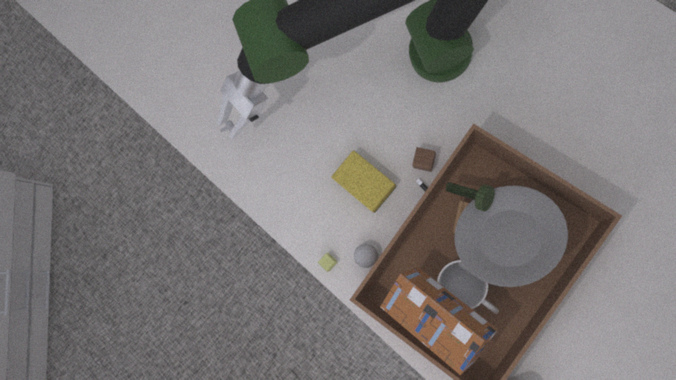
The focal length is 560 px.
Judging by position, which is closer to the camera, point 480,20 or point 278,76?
point 278,76

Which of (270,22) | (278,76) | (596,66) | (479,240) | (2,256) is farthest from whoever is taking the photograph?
(2,256)

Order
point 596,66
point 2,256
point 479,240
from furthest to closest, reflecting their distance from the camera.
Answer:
point 2,256
point 596,66
point 479,240

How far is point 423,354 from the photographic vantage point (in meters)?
1.008

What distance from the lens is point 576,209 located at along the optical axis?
109.5cm

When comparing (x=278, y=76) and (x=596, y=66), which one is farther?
(x=596, y=66)

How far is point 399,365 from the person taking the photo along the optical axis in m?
2.028

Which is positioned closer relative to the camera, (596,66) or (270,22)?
(270,22)

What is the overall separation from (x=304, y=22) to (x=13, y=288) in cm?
186.4

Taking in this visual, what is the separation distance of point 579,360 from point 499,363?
14.6cm

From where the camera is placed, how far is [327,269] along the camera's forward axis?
45.67 inches

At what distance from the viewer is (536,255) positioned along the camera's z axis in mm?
987

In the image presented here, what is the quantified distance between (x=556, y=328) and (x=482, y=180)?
316mm

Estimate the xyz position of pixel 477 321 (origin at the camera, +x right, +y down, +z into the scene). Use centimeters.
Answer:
(23.6, 22.3, 95.6)

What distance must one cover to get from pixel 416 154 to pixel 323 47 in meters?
0.333

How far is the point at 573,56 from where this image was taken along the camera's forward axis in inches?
44.74

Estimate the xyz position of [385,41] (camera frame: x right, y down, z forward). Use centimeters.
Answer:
(10.2, -32.2, 122.5)

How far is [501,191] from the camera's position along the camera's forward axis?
1.053 metres

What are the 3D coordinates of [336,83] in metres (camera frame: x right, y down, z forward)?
(-0.004, -0.234, 1.237)

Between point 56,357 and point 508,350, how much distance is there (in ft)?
6.475

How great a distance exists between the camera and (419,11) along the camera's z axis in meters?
1.073

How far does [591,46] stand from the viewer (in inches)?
44.54

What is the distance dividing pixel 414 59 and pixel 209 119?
481 millimetres
